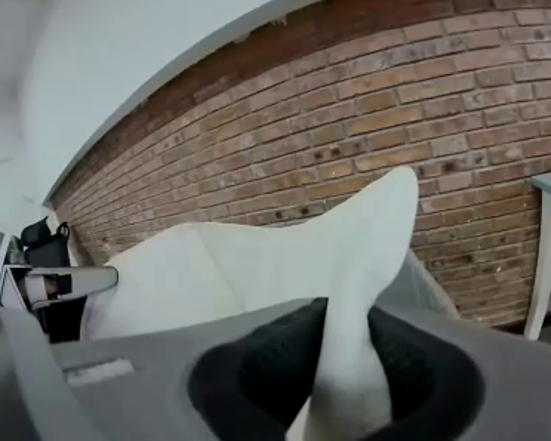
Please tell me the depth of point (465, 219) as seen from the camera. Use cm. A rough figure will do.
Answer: 55 centimeters.
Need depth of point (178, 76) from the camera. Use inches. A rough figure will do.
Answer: 32 inches.
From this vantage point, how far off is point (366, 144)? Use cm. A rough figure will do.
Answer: 61 centimeters.
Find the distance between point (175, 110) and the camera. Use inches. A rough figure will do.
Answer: 35 inches.
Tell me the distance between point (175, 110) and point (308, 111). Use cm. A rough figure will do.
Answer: 60 centimeters.
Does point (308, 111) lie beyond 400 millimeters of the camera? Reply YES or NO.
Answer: YES.
